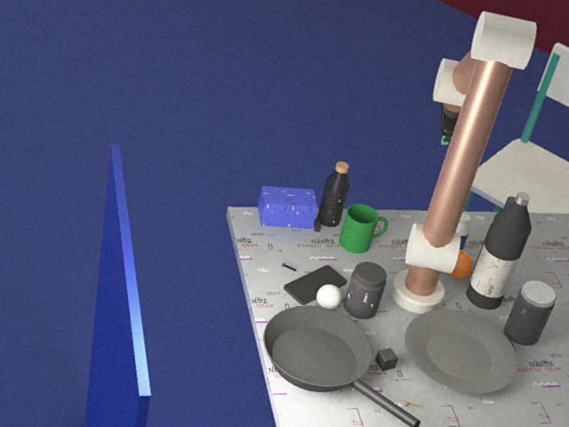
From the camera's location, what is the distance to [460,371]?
232.3cm

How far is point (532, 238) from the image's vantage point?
9.088 feet

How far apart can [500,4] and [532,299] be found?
3411 millimetres

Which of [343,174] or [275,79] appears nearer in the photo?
[343,174]

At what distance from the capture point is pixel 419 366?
2291mm

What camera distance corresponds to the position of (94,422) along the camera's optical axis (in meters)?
2.758

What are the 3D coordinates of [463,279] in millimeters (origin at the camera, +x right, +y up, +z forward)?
(440, -163, 2584)

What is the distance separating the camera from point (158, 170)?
4029 mm

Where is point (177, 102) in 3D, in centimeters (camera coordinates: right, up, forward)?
(-45.1, 46.6, 442.6)

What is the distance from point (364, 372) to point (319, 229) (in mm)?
514

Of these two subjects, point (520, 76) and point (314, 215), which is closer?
point (314, 215)

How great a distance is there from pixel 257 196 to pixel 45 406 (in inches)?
51.01

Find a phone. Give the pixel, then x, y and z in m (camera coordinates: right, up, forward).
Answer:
(313, 284), at (0.068, -0.165, 2.459)

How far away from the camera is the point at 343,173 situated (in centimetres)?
257.5

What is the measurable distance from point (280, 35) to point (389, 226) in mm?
2534

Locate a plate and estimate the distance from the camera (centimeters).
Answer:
(460, 350), 237.5 centimeters

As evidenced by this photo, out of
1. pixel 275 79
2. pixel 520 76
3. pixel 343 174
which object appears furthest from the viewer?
pixel 520 76

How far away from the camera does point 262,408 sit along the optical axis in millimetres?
3176

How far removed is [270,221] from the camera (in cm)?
260.5
